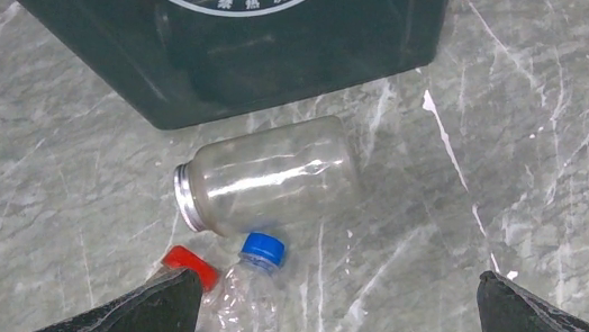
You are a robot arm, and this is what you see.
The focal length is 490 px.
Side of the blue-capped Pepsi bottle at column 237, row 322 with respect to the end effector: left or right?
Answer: left
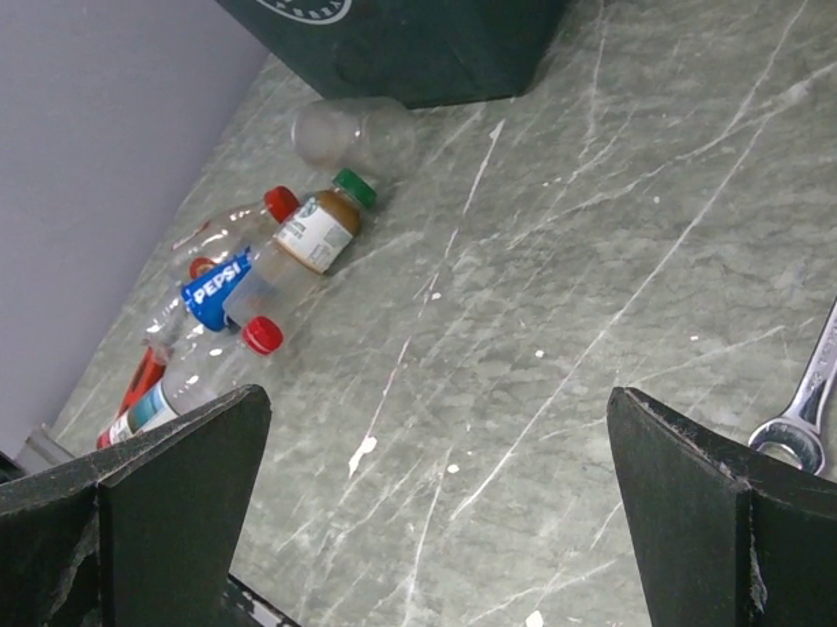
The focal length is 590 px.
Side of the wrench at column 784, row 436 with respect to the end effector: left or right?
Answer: right
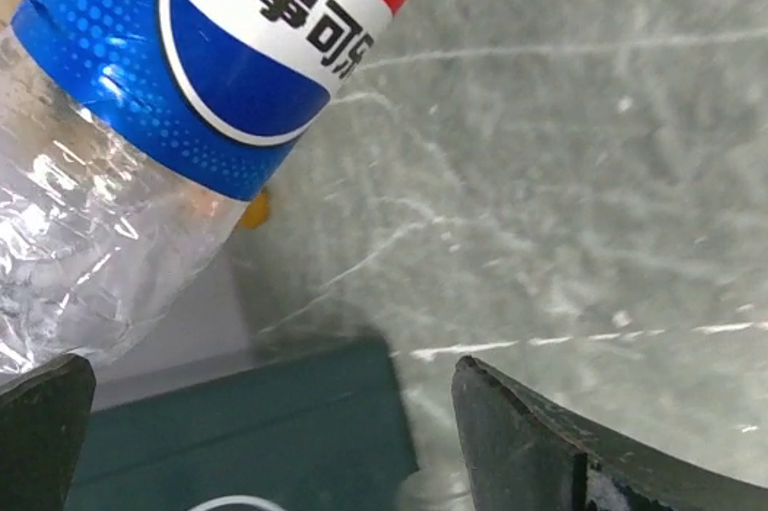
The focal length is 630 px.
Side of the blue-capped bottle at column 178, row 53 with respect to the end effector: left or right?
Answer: left
